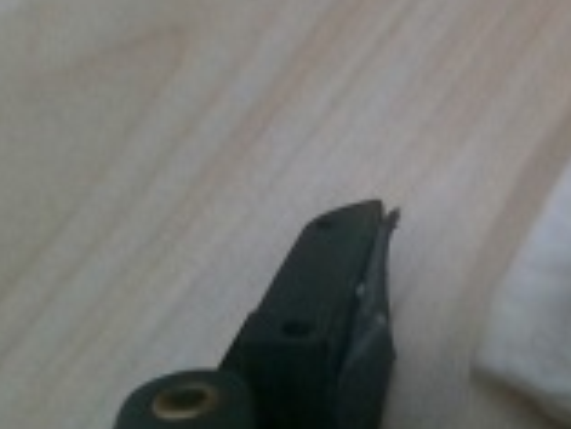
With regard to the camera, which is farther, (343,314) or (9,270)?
(9,270)

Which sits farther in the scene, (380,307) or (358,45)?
(358,45)

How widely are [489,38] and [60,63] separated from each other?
7.0 cm

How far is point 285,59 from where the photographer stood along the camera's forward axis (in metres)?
0.13

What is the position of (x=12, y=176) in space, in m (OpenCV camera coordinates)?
(-0.039, -0.006, 0.128)

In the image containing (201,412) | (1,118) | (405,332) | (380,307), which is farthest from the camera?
(1,118)

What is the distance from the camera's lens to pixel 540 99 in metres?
0.12

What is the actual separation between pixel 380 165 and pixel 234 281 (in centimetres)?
2.8

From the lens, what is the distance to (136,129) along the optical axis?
12.9cm

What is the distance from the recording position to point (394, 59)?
0.13m

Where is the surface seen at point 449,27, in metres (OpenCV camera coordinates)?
(0.028, -0.032, 0.133)

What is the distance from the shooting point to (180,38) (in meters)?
0.14

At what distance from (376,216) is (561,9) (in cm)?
5.4

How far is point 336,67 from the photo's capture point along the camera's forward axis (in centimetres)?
13.1

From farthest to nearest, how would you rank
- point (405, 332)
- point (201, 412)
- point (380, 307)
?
point (405, 332) > point (380, 307) > point (201, 412)

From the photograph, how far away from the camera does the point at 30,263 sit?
0.399 ft

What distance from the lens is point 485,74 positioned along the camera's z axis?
0.13 metres

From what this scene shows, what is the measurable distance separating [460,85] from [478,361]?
46 millimetres

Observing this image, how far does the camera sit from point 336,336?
74 millimetres

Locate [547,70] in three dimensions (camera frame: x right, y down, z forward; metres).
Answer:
(0.044, -0.024, 0.128)

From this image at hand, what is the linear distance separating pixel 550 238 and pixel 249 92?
0.05 metres
